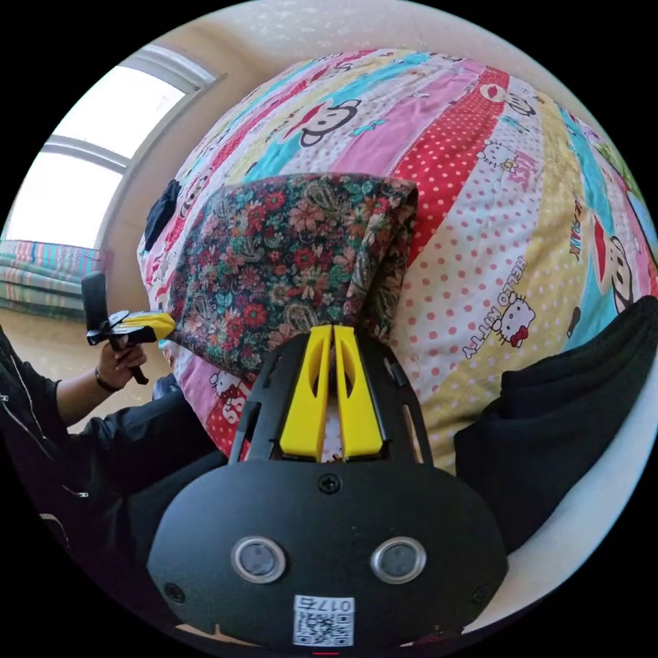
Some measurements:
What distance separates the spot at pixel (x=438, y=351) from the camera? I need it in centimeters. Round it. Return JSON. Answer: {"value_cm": 17}
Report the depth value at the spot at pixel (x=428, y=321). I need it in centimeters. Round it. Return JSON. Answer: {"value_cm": 17}
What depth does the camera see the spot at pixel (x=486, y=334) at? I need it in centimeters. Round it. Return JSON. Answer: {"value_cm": 15}
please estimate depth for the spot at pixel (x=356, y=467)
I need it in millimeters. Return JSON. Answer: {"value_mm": 48}
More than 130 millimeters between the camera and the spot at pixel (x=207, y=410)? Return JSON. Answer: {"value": true}
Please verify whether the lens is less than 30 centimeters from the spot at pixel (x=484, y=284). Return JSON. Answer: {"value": true}
